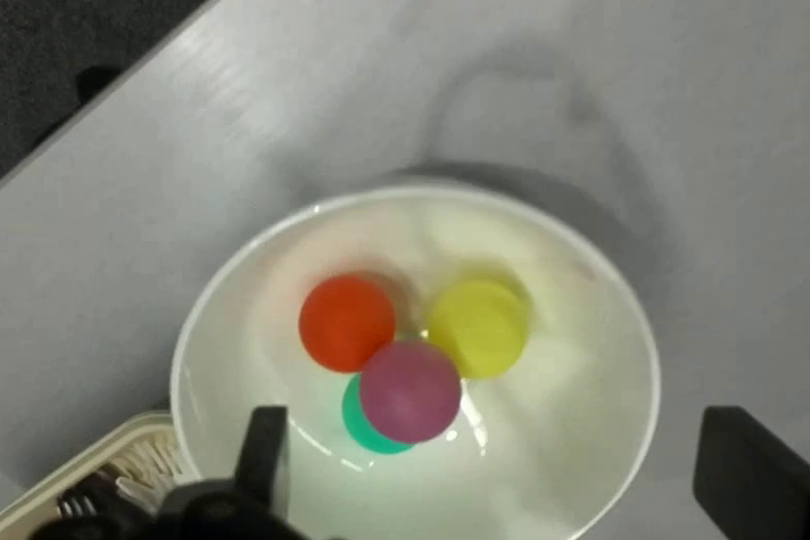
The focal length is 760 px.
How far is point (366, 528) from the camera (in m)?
0.33
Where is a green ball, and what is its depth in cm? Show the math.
Pixel: (373, 442)
Endpoints: (344, 390), (390, 453)
Span in pixels = sqrt((390 - 344)^2 + (453 - 390)^2) = 78 px
Actual span ≈ 3.4 cm
Distance from the camera = focal length * actual span / span in pixels = 760 * 3.4 / 78 = 33.1 cm
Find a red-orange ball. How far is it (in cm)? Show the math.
Pixel: (346, 320)
Endpoints: (310, 354), (380, 288)
Span in pixels = sqrt((380 - 310)^2 + (354 - 288)^2) = 96 px
Actual span ≈ 3.9 cm
Distance from the camera = focal length * actual span / span in pixels = 760 * 3.9 / 96 = 30.9 cm
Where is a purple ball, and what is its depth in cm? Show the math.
Pixel: (410, 377)
Endpoints: (409, 340), (409, 443)
Span in pixels = 443 - 340 = 103 px
Actual span ≈ 4.1 cm
Distance from the camera = focal length * actual span / span in pixels = 760 * 4.1 / 103 = 30.3 cm
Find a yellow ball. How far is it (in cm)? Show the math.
Pixel: (479, 307)
Endpoints: (427, 328), (528, 328)
Span in pixels = 528 - 427 = 101 px
Actual span ≈ 4.0 cm
Distance from the camera = focal length * actual span / span in pixels = 760 * 4.0 / 101 = 30.1 cm
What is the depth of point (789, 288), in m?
0.33
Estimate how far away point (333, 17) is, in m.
0.29
